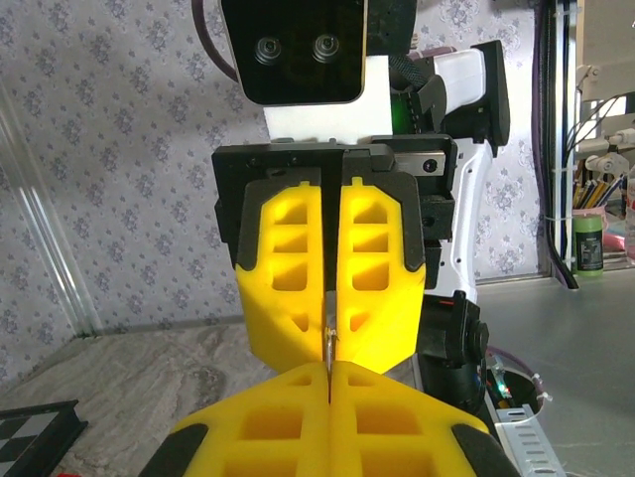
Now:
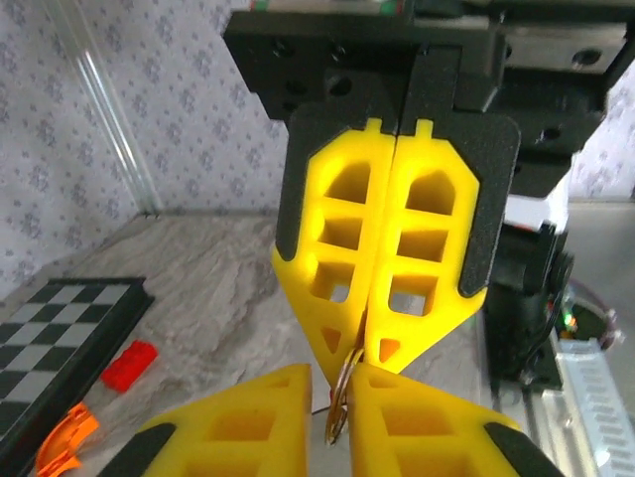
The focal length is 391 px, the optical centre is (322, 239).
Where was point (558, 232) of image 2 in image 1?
[468, 298]
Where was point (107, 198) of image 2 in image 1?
[41, 322]
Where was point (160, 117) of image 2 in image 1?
[102, 237]
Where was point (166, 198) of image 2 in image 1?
[106, 317]
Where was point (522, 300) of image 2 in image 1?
[453, 373]
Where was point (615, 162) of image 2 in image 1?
[517, 244]
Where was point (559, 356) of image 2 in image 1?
[497, 423]
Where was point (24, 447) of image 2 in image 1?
out of view
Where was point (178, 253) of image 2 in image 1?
[116, 372]
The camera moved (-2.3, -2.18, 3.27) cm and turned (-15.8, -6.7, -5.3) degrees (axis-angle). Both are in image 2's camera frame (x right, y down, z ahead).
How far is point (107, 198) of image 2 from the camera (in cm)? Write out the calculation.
Match in image 1: (41, 322)
Lens distortion: small
Corrected for the turn = (41, 322) rotated by (15.8, 6.7, 5.3) degrees = (107, 189)
Disparity in y = 189 - 198 = -9 px, too small to triangulate
Depth ≈ 85.1 cm
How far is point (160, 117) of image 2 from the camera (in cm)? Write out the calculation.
Match in image 1: (102, 237)
Lens distortion: small
Corrected for the turn = (102, 237) rotated by (15.8, 6.7, 5.3) degrees = (156, 111)
Disparity in y = 111 - 117 = -6 px, too small to triangulate
Depth ≈ 82.0 cm
